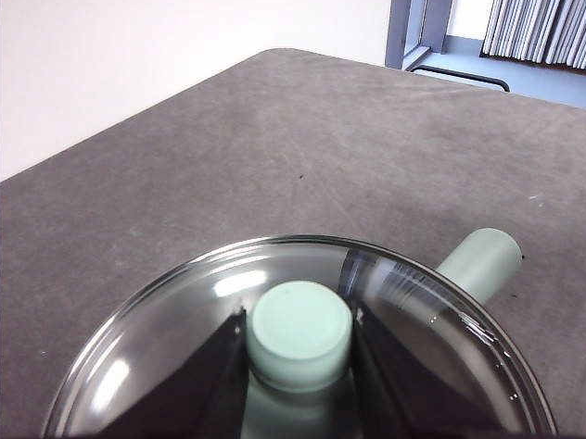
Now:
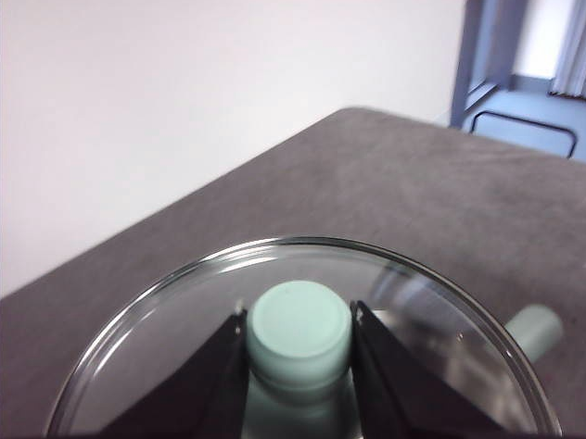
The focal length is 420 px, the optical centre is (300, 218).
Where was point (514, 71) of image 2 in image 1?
[447, 33]
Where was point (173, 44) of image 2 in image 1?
out of view
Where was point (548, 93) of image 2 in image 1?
[480, 54]
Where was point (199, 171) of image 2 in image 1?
[86, 116]
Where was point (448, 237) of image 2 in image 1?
[382, 177]
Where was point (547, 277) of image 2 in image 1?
[491, 212]
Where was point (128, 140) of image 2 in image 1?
out of view
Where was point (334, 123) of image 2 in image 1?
[255, 65]
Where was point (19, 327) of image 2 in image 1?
out of view
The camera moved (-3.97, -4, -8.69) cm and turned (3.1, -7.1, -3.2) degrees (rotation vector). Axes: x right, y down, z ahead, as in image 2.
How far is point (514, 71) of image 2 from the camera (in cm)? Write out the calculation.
Same point in image 1: (447, 33)
Lens distortion: small
Corrected for the turn = (447, 33) rotated by (-3.1, 7.1, 3.2) degrees = (514, 61)
Shift in y = 61 - 71 = -10 px
Pixels from centre = 61 - 218 = -157 px
Depth = (focal length * move down - pixels from centre * move ahead) / shift = (420 * (-4) - (-157) * (-8.69)) / (-10) = (-1680 - 1364.33) / (-10) = -3044.33 / (-10) = 304.4 cm
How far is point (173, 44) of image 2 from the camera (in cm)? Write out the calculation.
Same point in image 1: out of view, so can't triangulate
Estimated depth ≈ 55.7 cm
